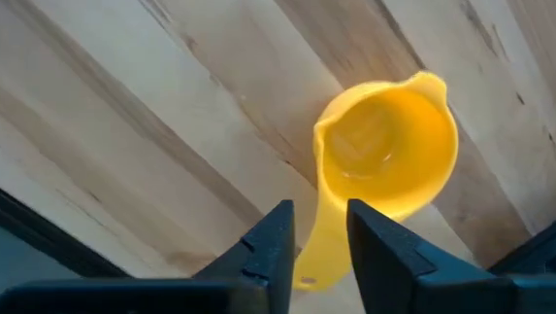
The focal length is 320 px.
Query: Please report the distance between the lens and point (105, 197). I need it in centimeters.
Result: 19.4 cm
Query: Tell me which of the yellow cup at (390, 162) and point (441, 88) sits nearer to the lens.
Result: point (441, 88)
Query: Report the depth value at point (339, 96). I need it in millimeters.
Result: 177 mm
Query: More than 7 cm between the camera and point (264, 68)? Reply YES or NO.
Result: YES
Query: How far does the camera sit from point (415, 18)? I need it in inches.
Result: 6.7 in
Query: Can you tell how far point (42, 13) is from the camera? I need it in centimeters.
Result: 15.6 cm
